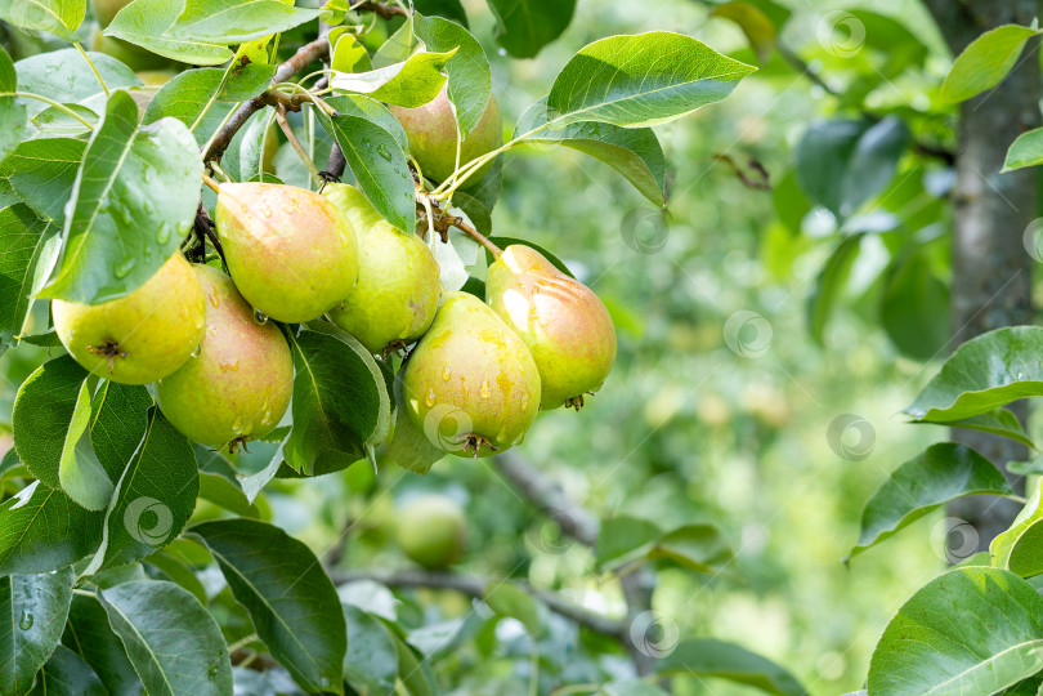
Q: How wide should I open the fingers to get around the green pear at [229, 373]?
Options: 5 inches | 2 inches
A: 2 inches
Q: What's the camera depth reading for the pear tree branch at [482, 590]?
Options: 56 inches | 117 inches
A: 56 inches
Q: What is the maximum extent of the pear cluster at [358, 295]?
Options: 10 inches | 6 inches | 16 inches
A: 10 inches
